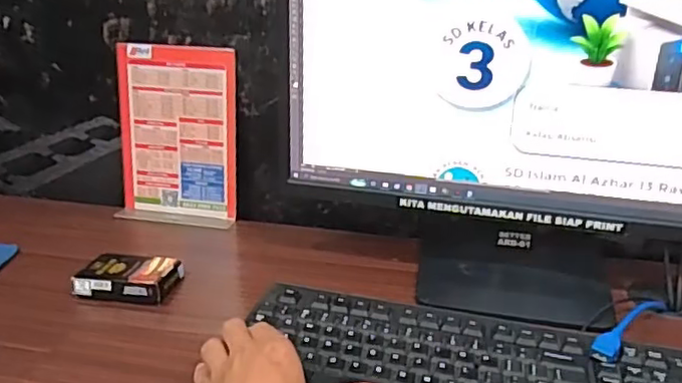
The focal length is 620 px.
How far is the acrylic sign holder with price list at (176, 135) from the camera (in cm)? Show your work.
Edge pixels: (176, 46), (175, 223)
Physical size ~ 21.9 cm
Size in pixels = sqrt((176 - 175)**2 + (223 - 46)**2) = 177 px
Depth = focal length * physical size / size in pixels = 620 * 21.9 / 177 = 76.7 cm
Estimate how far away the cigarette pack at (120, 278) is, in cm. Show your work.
Edge pixels: (73, 275), (179, 282)
Physical size ~ 10.7 cm
Size in pixels = sqrt((179 - 73)**2 + (282 - 275)**2) = 106 px
Depth = focal length * physical size / size in pixels = 620 * 10.7 / 106 = 62.6 cm
